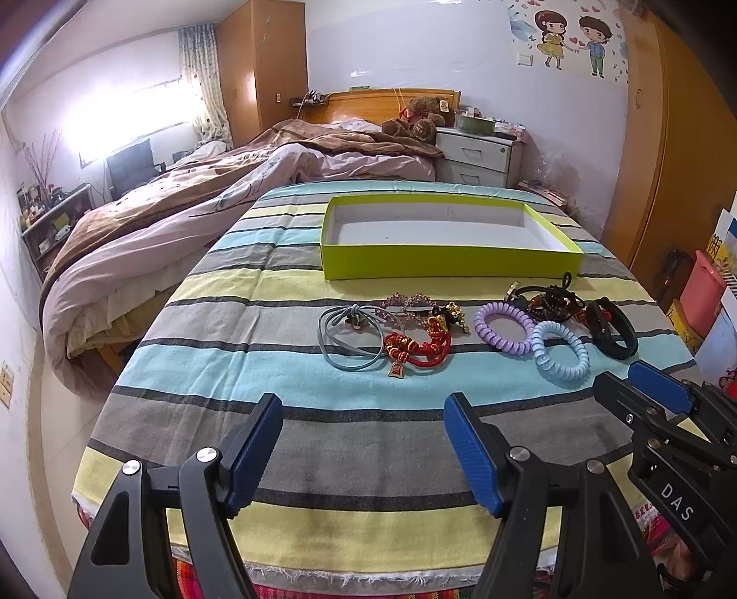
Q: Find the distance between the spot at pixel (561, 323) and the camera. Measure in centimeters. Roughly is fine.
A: 20 cm
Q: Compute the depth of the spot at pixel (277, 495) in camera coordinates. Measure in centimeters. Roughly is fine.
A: 12 cm
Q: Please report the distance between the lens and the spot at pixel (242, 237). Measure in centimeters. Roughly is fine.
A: 32 cm
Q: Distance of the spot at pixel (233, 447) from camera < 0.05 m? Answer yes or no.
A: no
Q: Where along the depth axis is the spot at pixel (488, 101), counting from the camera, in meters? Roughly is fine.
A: 1.22 m
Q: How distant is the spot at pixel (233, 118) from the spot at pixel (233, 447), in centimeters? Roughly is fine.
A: 300 cm
